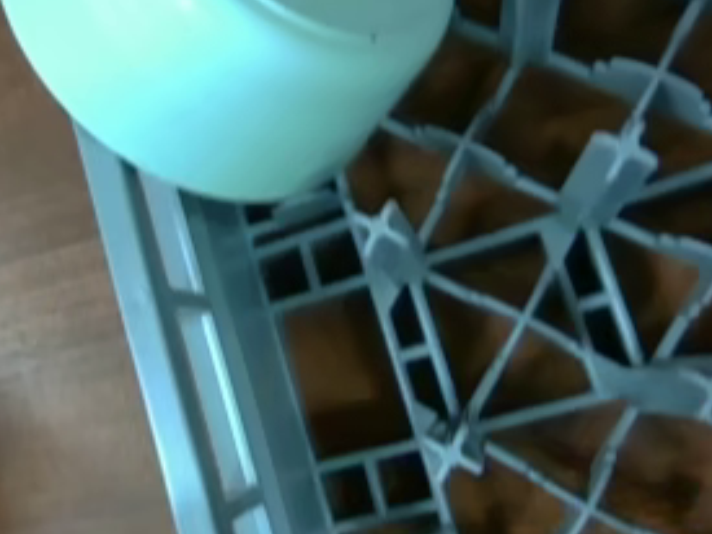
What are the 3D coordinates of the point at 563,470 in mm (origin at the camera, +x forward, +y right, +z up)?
(264, 60, -61)

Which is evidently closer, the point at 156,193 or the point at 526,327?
the point at 156,193

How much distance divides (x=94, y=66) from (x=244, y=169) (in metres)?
0.04

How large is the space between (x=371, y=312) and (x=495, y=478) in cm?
6.3

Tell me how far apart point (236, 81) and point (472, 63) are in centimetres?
12.2

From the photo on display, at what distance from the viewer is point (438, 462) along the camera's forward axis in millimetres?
255

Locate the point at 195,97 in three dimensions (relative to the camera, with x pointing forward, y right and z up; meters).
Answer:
(0.178, -0.035, 0.036)

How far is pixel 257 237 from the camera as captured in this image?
0.27 m

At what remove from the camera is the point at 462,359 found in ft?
0.88

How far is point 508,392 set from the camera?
266 mm

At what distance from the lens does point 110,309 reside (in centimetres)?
29.6

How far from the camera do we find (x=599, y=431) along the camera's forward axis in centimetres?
26.2

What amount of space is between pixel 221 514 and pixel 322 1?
114 mm

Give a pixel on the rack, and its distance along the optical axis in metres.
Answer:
(617, 338), 0.259 metres

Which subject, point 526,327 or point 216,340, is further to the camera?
point 526,327

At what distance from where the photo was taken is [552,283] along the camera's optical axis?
259mm

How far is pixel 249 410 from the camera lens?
0.22 meters
